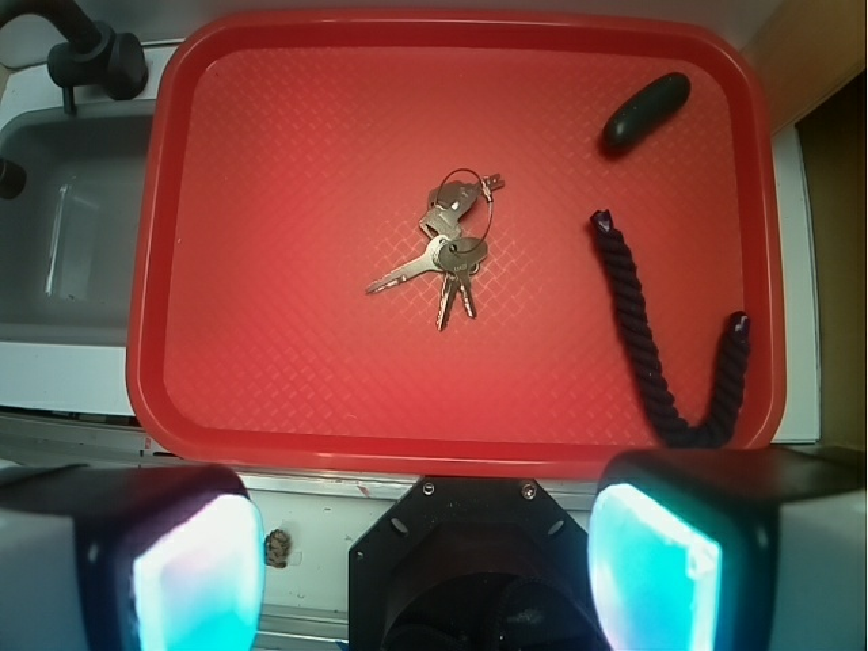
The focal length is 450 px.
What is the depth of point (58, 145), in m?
0.311
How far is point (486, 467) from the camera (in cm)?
26.7
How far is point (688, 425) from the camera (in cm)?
27.5
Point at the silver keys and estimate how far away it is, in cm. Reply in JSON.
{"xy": [446, 250], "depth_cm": 28.9}
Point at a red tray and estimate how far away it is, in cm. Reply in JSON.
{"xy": [273, 366], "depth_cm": 28.6}
